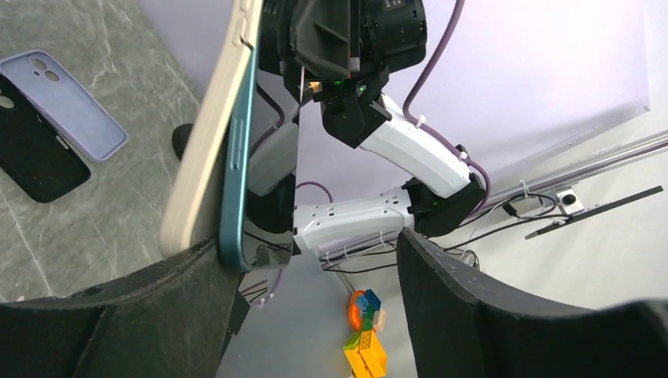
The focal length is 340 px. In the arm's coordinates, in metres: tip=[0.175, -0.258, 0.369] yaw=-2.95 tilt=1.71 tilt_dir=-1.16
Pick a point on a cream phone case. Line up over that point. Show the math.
Cream phone case: at (191, 218)
Spot straight below the gripper: (276, 250)
Gap right in the image ≈ -0.047 m
Gap up in the image ≈ -0.028 m, after correcting for the viewing angle (in raw pixels, the point is above the landing spot)
Image right, in the arm's axes = (cos(yaw), sin(yaw)) = (cos(-2.95), sin(-2.95)) = (-0.982, -0.190)
Image up, in the arm's axes = (-sin(yaw), cos(yaw)) = (0.190, -0.982)
Move = gap right × image right + gap up × image up = -0.047 × (-0.982, -0.190) + (-0.028) × (0.190, -0.982) = (0.041, 0.036) m
Goal = tip + move = (0.175, -0.258) + (0.041, 0.036) = (0.216, -0.222) m
Distance to move = √(0.041² + 0.036²) = 0.055 m
Lined up before moving (within 0.02 m)? 0.055 ≥ 0.02, so no
